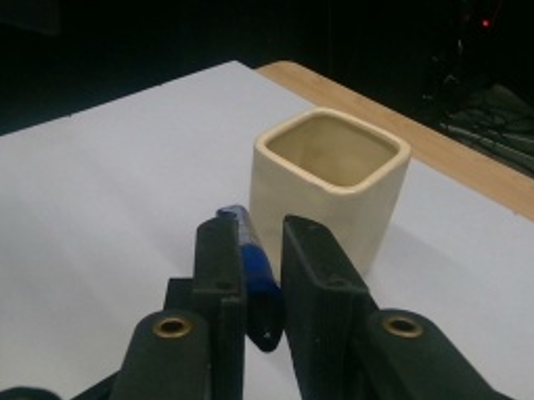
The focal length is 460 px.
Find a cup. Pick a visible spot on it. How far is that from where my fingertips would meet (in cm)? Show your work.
Where the fingertips would meet: at (245, 250), depth ≈ 11.2 cm
Cup: at (331, 160), depth ≈ 34.1 cm
Ahead = object depth - fingertip depth = 34.1 - 11.2 = 22.9 cm
Right of the fingertips ≈ 8.3 cm
Down from the fingertips ≈ -5.4 cm
Distance = √(ahead² + right² + down²) = √(22.9² + 8.3² + (-5.4)²) = 24.9 cm
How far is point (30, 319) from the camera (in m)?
0.321
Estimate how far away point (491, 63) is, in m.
1.906
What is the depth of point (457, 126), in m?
1.785
